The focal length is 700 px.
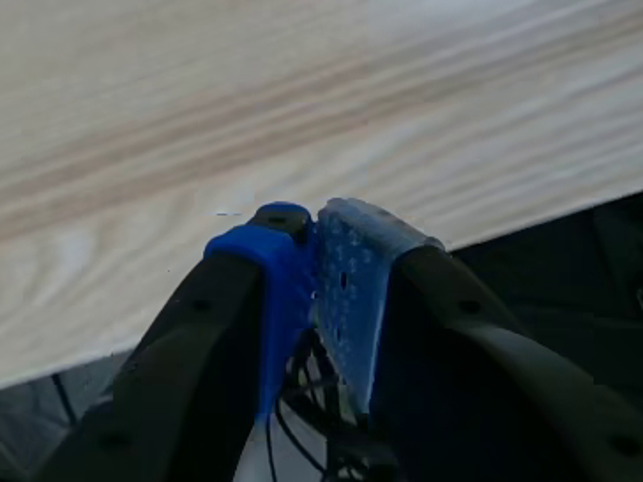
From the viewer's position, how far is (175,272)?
0.579 ft

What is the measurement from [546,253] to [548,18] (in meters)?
0.241

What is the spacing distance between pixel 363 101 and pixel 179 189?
52 mm

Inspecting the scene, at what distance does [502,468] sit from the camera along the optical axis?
78mm

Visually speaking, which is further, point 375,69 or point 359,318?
point 375,69

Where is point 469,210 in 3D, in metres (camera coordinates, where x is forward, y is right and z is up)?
(0.174, 0.036, 0.008)

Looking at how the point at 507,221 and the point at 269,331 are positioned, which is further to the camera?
the point at 507,221

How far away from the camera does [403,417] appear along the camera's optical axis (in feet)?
0.321

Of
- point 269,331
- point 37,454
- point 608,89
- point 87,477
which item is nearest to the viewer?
point 87,477

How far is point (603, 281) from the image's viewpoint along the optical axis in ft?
1.295

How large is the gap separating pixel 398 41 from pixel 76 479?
5.58 inches

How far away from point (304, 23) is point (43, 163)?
0.078m

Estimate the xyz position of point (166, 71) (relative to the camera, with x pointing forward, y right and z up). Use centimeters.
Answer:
(17.8, -4.1, 4.5)

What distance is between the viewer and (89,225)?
17.8 centimetres

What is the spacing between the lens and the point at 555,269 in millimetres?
397

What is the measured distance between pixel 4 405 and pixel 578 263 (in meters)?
0.758

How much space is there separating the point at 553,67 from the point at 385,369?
0.352ft

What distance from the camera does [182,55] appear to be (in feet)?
0.584

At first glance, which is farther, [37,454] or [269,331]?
[37,454]

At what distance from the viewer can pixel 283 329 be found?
0.114 meters

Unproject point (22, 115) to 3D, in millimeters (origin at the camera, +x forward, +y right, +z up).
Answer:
(179, -81, 34)

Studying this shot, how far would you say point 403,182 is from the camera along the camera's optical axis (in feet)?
0.574

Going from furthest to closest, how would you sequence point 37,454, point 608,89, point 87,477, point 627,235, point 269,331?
point 37,454
point 627,235
point 608,89
point 269,331
point 87,477
